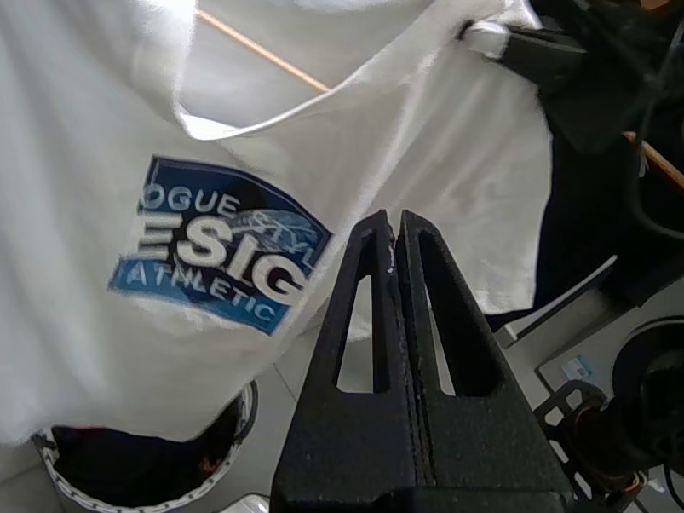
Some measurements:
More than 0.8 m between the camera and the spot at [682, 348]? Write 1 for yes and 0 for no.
1
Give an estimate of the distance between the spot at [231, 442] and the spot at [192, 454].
I'd say 0.078 m.
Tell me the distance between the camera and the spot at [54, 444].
1.026 m from the camera.
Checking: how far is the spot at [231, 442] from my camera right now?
It's roughly 1.082 m from the lens.
